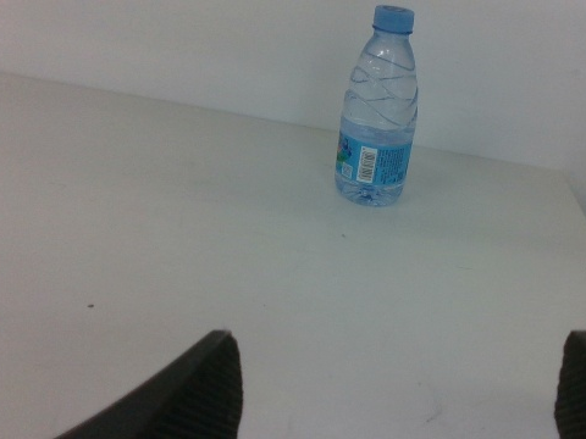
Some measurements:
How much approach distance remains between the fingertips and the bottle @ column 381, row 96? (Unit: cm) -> Still 35.3 centimetres.
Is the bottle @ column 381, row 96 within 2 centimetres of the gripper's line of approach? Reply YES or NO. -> YES
